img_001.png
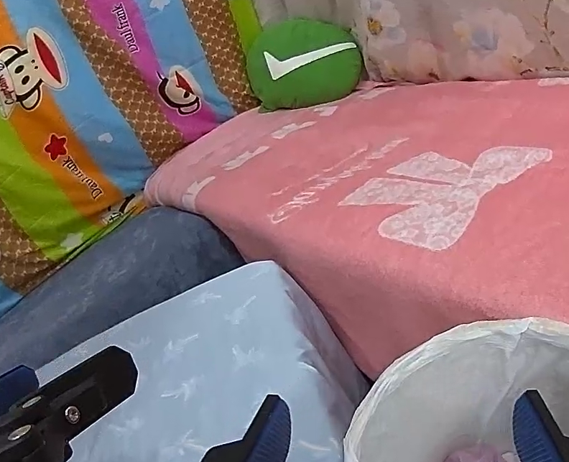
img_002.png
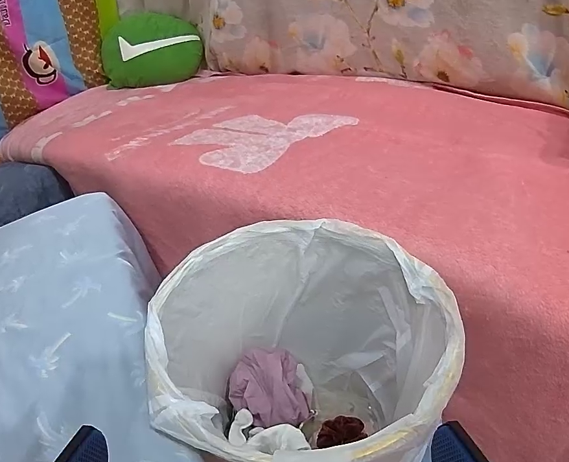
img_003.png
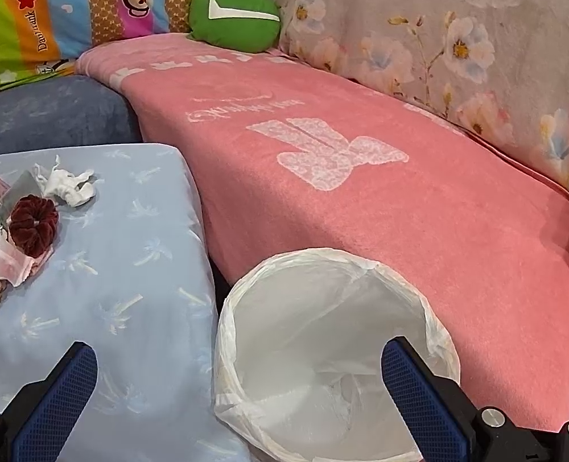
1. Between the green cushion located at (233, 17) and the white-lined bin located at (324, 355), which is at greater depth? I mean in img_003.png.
the green cushion
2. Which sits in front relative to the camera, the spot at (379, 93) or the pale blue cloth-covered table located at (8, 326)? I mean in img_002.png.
the pale blue cloth-covered table located at (8, 326)
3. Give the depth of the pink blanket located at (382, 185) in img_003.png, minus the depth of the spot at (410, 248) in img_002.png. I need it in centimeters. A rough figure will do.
19 cm
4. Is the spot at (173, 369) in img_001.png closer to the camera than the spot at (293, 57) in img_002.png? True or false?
true
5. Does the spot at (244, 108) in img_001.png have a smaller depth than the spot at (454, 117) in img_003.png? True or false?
false
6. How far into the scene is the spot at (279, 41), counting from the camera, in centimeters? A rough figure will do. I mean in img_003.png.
122 cm
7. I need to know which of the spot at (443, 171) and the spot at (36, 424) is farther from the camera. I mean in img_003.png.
the spot at (443, 171)
